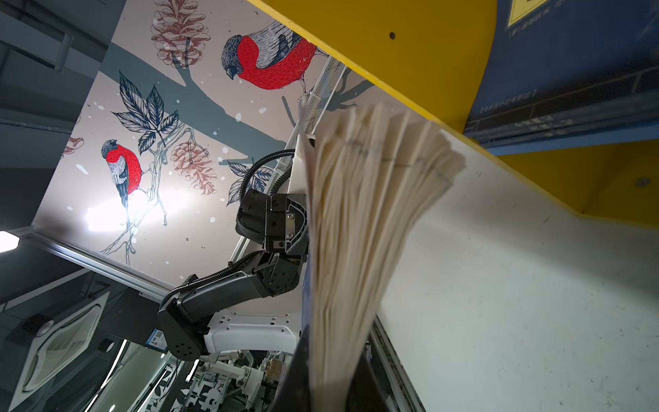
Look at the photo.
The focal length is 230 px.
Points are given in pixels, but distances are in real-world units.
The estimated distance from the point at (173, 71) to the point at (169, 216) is 40.8 cm.
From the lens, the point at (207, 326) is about 43.8 cm away.
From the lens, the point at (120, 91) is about 67.6 cm away.
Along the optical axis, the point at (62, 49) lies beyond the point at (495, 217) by 142.7 cm.
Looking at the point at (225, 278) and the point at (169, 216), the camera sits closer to the point at (225, 278).
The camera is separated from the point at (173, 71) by 68.4 cm.
